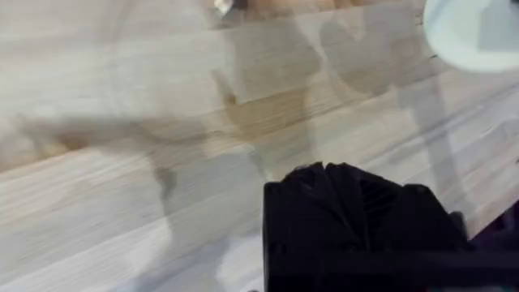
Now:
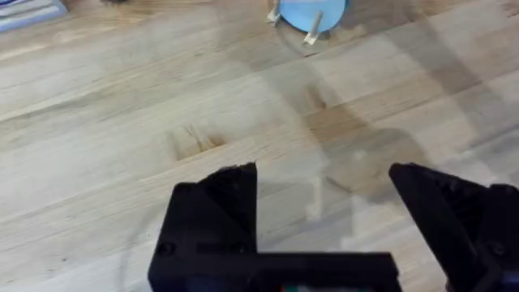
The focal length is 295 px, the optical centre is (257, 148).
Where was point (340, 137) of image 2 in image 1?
[250, 143]
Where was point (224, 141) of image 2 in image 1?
[84, 143]
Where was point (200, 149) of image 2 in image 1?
[42, 155]
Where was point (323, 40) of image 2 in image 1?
[238, 8]
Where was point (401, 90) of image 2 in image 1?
[319, 90]
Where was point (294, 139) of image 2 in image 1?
[193, 144]
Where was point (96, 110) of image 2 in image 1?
out of view
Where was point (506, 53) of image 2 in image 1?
[410, 63]
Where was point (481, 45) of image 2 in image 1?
[393, 50]
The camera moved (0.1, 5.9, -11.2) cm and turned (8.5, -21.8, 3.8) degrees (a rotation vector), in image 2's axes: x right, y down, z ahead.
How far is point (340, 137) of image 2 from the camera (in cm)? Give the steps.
In image 1: (250, 143)
Lens distortion: small
Without the rotation = (250, 143) rotated by (-8.5, 21.8, -3.8) degrees = (369, 185)
Parallax in y = 185 - 137 = 48 px
Pixels from centre = 185 - 148 = 37 px
Depth = (focal length * move down - pixels from centre * move ahead) / parallax = (295 * 5.9 - 37 * (-11.2)) / 48 = (1740.5 - (-414.4)) / 48 = 2154.9 / 48 = 44.9 cm
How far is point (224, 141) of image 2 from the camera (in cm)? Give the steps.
In image 1: (84, 143)
Lens distortion: small
Without the rotation = (84, 143) rotated by (-8.5, 21.8, -3.8) degrees = (213, 192)
Parallax in y = 192 - 141 = 51 px
Pixels from centre = 192 - 148 = 44 px
Depth = (focal length * move down - pixels from centre * move ahead) / parallax = (295 * 5.9 - 44 * (-11.2)) / 51 = (1740.5 - (-492.8)) / 51 = 2233.3 / 51 = 43.8 cm
